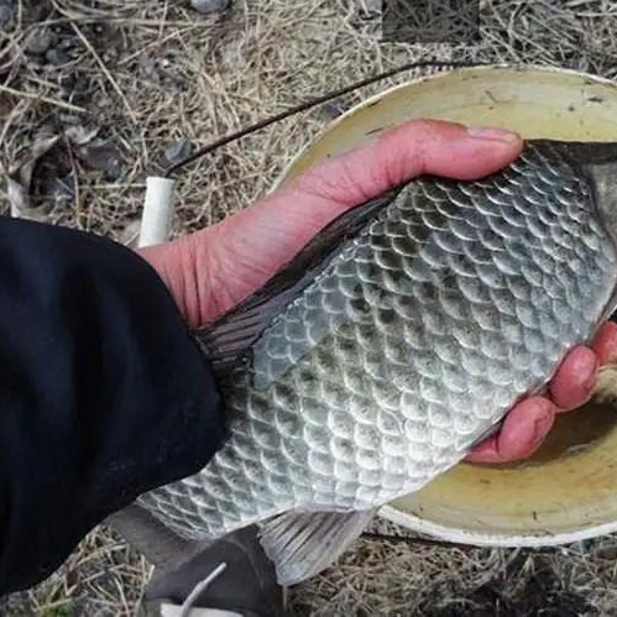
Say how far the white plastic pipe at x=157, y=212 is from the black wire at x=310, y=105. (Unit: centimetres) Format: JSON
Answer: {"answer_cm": 14.4}
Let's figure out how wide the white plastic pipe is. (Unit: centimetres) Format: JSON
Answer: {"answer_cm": 1.8}
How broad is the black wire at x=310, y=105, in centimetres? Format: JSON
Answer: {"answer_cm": 0.4}
